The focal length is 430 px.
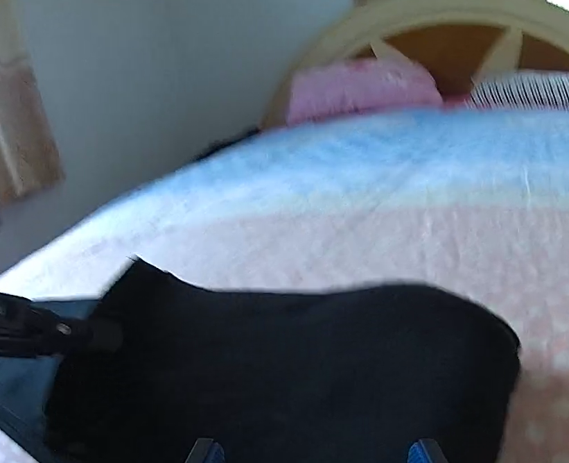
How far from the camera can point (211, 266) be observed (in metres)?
0.382

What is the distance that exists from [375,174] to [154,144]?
181.0cm

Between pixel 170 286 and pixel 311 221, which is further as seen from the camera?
pixel 311 221

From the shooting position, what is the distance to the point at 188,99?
2330 millimetres

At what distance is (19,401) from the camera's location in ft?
0.783

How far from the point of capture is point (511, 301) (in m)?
0.218

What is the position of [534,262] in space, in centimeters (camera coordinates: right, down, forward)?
(16.9, 1.3, 25.7)

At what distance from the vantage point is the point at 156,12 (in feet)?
7.042

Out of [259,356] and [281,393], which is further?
[259,356]

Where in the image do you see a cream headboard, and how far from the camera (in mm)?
(454, 19), 1529 mm

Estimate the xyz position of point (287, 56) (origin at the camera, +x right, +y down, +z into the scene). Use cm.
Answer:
(0.6, -87.1, 198.9)

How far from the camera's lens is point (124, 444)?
0.173m

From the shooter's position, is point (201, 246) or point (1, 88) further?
point (1, 88)

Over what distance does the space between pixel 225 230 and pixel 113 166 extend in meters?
1.646

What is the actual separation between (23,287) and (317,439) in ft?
1.813

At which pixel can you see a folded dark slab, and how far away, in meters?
(294, 372), 0.156 meters

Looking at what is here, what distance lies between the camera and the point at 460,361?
12.8 cm

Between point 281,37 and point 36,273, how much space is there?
1753 mm

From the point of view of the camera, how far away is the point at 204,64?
220.5 centimetres
